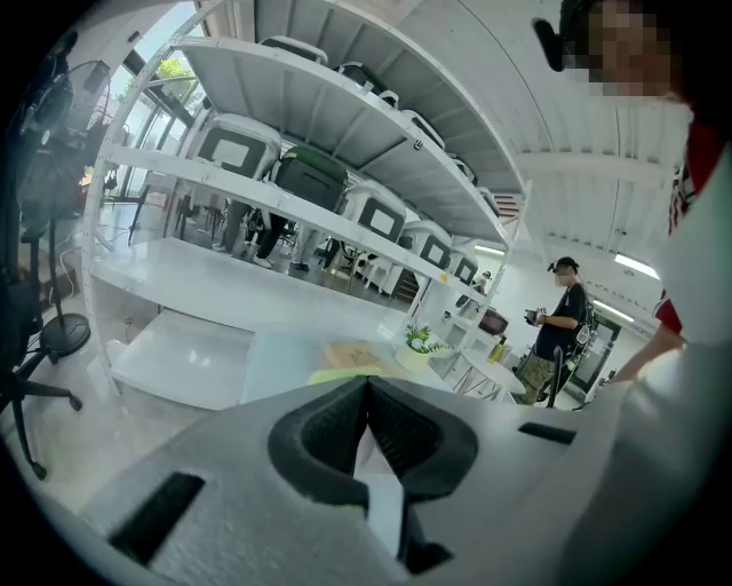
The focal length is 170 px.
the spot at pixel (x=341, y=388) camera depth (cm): 9
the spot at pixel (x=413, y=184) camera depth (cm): 90
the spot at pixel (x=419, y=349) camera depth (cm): 55
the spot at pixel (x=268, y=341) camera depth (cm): 43
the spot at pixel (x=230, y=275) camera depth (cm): 69
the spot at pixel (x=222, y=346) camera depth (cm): 35
